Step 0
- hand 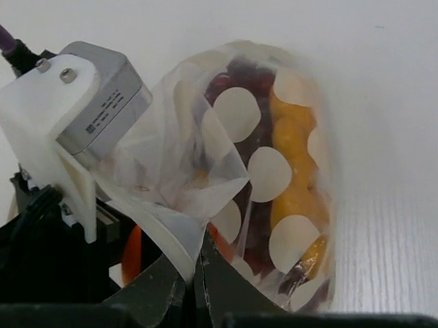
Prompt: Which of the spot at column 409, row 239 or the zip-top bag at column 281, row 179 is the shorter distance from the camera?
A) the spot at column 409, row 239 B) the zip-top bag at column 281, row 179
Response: B) the zip-top bag at column 281, row 179

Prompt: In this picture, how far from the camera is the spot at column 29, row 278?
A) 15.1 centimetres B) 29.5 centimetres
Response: A) 15.1 centimetres

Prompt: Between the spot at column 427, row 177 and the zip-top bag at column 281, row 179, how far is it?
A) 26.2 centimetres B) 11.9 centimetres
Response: B) 11.9 centimetres

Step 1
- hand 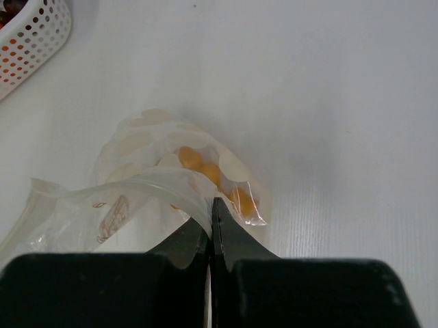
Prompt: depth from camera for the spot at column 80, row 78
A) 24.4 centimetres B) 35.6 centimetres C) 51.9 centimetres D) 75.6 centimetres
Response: B) 35.6 centimetres

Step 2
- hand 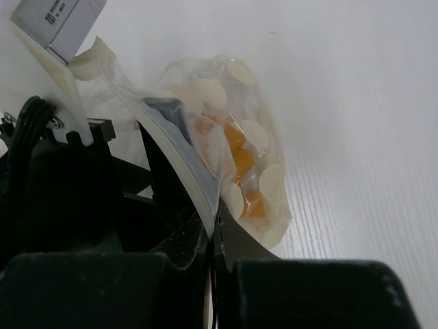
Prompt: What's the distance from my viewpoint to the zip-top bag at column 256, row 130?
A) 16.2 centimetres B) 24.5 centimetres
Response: B) 24.5 centimetres

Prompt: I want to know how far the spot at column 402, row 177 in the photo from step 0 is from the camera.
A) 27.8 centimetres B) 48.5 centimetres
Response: A) 27.8 centimetres

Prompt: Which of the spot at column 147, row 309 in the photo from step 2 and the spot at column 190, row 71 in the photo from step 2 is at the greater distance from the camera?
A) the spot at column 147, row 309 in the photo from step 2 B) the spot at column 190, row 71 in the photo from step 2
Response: B) the spot at column 190, row 71 in the photo from step 2

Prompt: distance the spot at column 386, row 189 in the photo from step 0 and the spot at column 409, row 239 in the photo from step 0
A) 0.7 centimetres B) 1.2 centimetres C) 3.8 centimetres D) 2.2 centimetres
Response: C) 3.8 centimetres

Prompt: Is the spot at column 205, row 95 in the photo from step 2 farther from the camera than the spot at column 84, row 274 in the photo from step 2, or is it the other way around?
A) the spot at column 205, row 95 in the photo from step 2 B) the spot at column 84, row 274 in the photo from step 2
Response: A) the spot at column 205, row 95 in the photo from step 2

